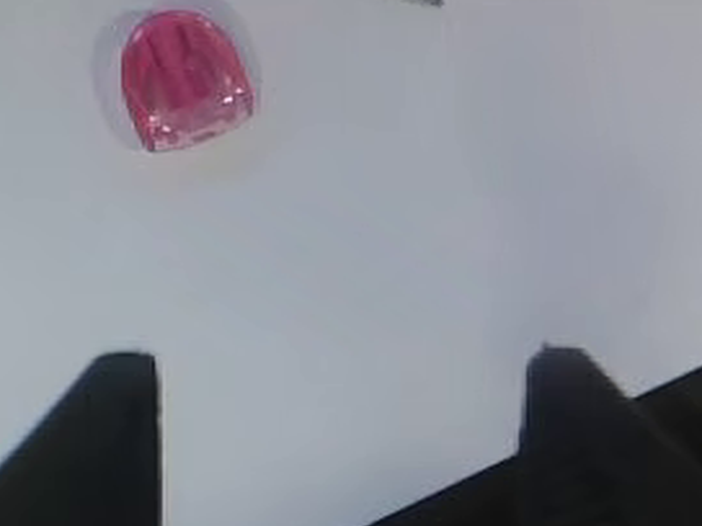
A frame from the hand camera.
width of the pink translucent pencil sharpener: 1.4 inches
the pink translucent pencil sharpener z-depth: 15.1 inches
